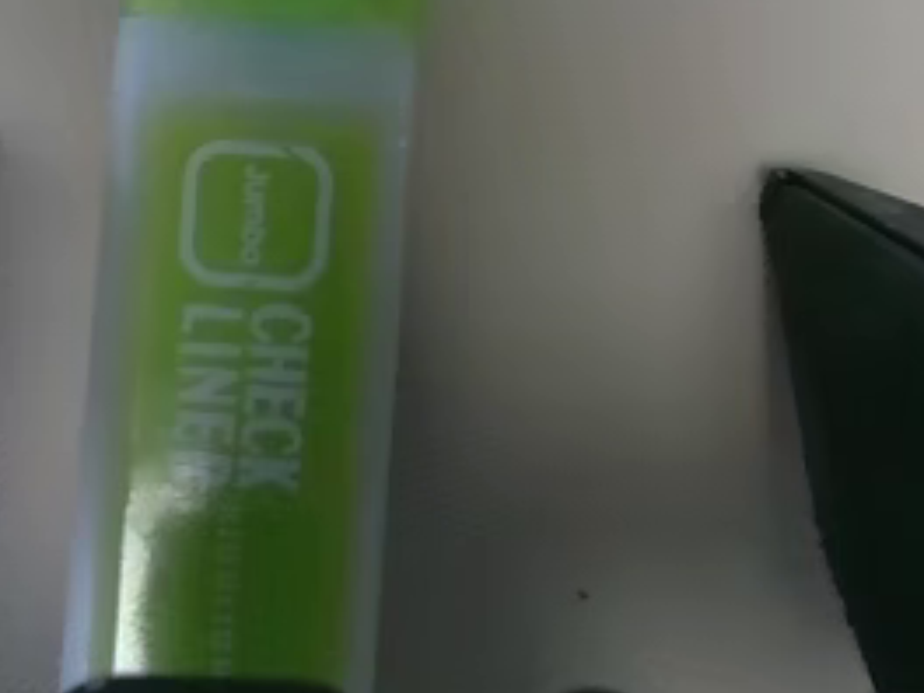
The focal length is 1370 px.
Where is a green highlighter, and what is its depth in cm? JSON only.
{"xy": [260, 120], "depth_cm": 10.7}
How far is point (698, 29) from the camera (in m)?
0.128
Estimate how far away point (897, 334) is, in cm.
10.0
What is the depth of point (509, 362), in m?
0.126
